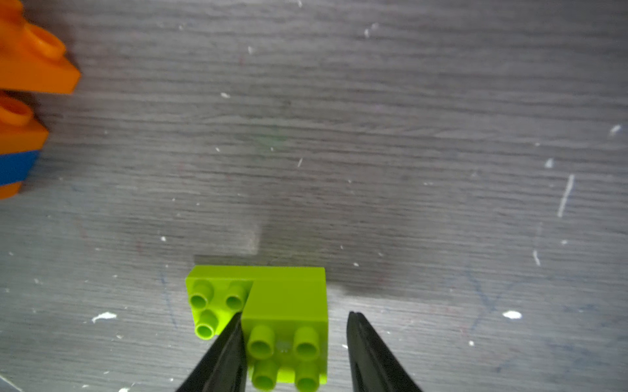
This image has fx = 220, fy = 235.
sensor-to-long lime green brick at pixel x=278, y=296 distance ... 86 mm
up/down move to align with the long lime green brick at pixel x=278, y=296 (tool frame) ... up: 17 mm
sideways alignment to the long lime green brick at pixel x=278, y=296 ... left: 11 mm
